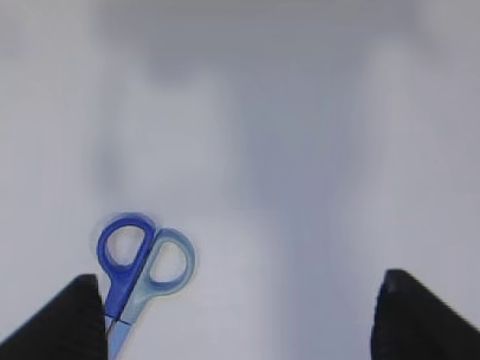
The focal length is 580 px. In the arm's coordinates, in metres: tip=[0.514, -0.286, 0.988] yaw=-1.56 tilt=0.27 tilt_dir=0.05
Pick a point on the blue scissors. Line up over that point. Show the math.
Blue scissors: pixel (140, 266)
Going straight down, the gripper lands at: (233, 155)
Gap right in the picture ≈ -0.051 m
Gap up in the picture ≈ -0.059 m
Picture right, in the arm's axes = (cos(yaw), sin(yaw)) = (cos(-1.56), sin(-1.56)) = (0.011, -1.000)
Picture up, in the arm's axes = (-sin(yaw), cos(yaw)) = (1.000, 0.011)
Move = gap right · picture right + gap up · picture up = -0.051 · (0.011, -1.000) + (-0.059) · (1.000, 0.011) = (-0.060, 0.050) m
Goal = tip + move = (0.514, -0.286) + (-0.060, 0.050) = (0.454, -0.236) m
Length of the move = √((-0.060)² + 0.050²) = 0.078 m
Lined up before the move (within 0.02 m)? 0.078 ≥ 0.02, so no
